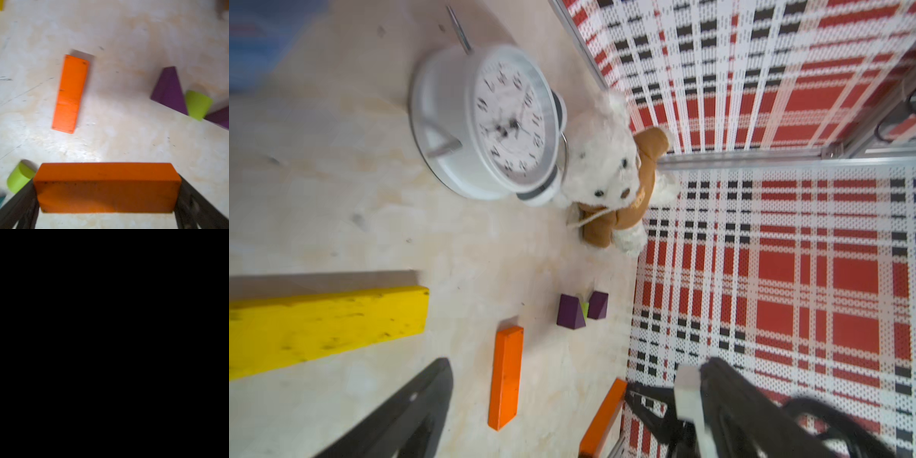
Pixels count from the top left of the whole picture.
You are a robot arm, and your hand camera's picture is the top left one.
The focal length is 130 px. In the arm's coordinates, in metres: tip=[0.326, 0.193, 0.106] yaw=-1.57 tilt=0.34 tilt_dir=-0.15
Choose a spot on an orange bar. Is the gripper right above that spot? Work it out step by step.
Orange bar: pixel (105, 194)
Going straight down, the gripper lands at: (100, 184)
Error right in the picture ~ 0.002 m
Error up in the picture ~ 0.002 m
Picture right, in the arm's axes = (cos(yaw), sin(yaw)) = (cos(-1.57), sin(-1.57)) = (0.001, -1.000)
Picture up, in the arm's axes = (-sin(yaw), cos(yaw)) = (1.000, 0.001)
Move = error right * picture right + error up * picture up = 0.002 * (0.001, -1.000) + 0.002 * (1.000, 0.001) = (0.002, -0.002) m
Target = tip + move = (0.326, 0.193) + (0.002, -0.002) = (0.328, 0.191) m
Distance to move = sqrt(0.002**2 + (-0.002)**2) = 0.003 m
Lined up (within 0.02 m)? 0.003 < 0.02, so yes
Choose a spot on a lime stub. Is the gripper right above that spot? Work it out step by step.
Lime stub: pixel (198, 105)
Going straight down, the gripper lands at: (100, 184)
Error right in the picture ~ 0.131 m
Error up in the picture ~ 0.045 m
Picture right, in the arm's axes = (cos(yaw), sin(yaw)) = (cos(-1.57), sin(-1.57)) = (0.001, -1.000)
Picture up, in the arm's axes = (-sin(yaw), cos(yaw)) = (1.000, 0.001)
Move = error right * picture right + error up * picture up = 0.131 * (0.001, -1.000) + 0.045 * (1.000, 0.001) = (0.045, -0.131) m
Target = tip + move = (0.326, 0.193) + (0.045, -0.131) = (0.371, 0.062) m
Distance to move = sqrt(0.045**2 + (-0.131)**2) = 0.139 m
Lined up (within 0.02 m)? 0.139 >= 0.02, so no
